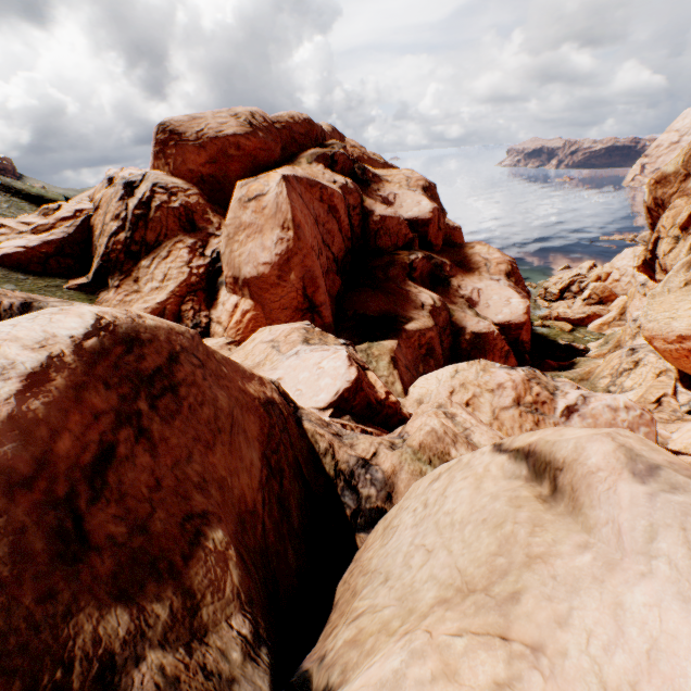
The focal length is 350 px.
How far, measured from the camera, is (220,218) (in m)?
33.0

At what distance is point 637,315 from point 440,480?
1985 inches

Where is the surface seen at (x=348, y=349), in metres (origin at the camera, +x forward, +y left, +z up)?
(18.73, -0.15, -0.20)

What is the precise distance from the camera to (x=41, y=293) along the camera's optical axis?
29292 millimetres

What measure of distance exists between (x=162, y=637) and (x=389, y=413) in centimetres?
1595

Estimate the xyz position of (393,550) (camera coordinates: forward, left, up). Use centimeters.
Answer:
(203, -28, -119)

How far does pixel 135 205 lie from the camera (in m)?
31.3

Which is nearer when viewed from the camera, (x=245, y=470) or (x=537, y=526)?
(x=537, y=526)

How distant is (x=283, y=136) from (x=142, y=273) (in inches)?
865

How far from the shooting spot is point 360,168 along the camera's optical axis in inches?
1674

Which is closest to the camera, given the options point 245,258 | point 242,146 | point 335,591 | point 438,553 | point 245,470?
point 438,553

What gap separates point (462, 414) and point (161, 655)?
5.40 metres

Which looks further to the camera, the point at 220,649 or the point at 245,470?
the point at 245,470

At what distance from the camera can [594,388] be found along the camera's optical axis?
29273mm

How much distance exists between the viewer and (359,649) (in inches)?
54.6

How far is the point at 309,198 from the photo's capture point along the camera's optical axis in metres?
29.6

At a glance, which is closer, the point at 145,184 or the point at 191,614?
the point at 191,614

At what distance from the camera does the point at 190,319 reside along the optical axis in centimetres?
2955

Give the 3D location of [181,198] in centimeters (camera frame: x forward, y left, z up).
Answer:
(3171, 1490, 1343)

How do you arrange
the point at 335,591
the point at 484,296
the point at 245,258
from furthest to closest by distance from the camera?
the point at 484,296
the point at 245,258
the point at 335,591

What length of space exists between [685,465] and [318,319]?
24654 millimetres

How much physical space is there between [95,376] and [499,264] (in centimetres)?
4511

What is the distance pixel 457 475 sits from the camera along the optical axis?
217 cm
